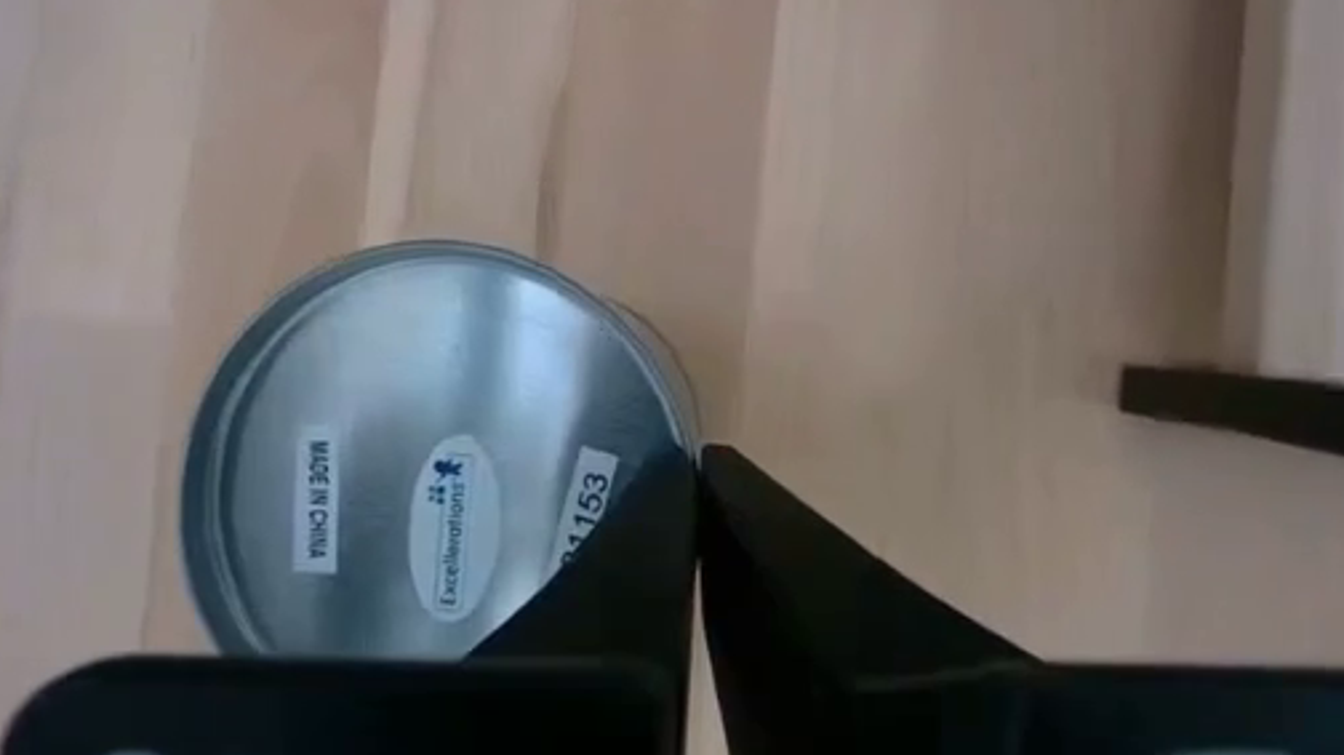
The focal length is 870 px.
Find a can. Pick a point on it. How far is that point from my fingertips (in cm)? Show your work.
Where the fingertips would meet: at (687, 479), depth ≈ 11.0 cm
Can: at (444, 409), depth ≈ 11.4 cm
Forward = object depth − fingertip depth = 11.4 − 11.0 = 0.4 cm
Right of the fingertips ≈ -3.2 cm
Down from the fingertips ≈ -0.8 cm
Straight-line distance = √(forward² + right² + down²) = √(0.4² + (-3.2)² + (-0.8)²) = 3.3 cm
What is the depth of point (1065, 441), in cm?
19.2
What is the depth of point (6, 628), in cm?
21.8
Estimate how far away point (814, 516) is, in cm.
8.4
